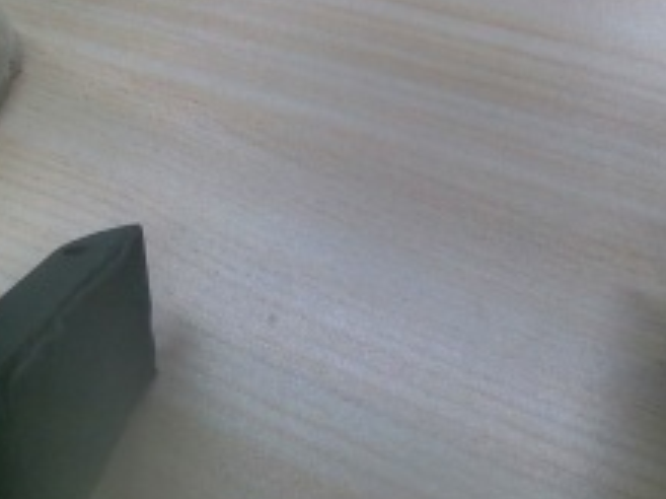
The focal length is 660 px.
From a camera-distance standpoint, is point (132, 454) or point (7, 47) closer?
point (132, 454)

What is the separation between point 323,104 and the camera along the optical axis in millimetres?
131

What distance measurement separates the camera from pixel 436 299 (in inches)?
4.43

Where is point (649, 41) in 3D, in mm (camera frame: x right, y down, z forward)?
(67, -44, 135)

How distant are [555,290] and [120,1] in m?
0.111

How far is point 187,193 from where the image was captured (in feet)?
0.406

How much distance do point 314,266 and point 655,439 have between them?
0.061 metres

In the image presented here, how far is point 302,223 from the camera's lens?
4.71 inches

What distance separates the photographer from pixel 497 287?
11.3 cm

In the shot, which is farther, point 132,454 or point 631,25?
point 631,25

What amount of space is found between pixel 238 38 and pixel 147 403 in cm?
7.7

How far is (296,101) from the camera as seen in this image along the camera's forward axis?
13.2cm

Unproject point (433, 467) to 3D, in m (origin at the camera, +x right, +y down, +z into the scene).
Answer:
(0.015, 0.033, 0.101)

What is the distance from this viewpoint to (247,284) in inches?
4.54

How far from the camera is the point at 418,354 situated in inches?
4.27

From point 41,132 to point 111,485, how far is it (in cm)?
7.0

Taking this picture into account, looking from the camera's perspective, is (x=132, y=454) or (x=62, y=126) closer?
(x=132, y=454)

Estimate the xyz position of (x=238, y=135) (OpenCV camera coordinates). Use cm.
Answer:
(-1.8, -2.2, 12.9)

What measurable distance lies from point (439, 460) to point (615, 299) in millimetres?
41

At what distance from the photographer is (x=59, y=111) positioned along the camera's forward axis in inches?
5.26

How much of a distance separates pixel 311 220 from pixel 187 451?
44mm
